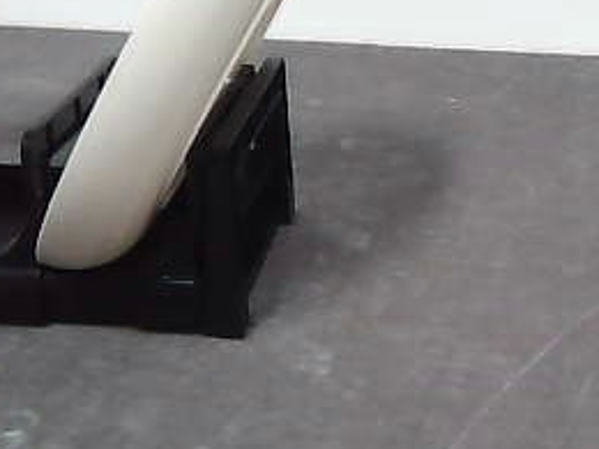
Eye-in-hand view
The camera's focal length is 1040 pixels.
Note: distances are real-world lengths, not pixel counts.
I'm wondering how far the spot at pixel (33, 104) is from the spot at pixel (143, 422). About 34.6cm.
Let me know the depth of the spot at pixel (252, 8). About 36.5cm.
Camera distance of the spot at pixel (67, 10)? About 82.7cm.
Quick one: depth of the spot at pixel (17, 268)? About 43.4cm.
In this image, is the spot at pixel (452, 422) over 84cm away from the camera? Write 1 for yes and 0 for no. 0
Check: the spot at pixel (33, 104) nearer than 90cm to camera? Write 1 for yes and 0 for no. 1
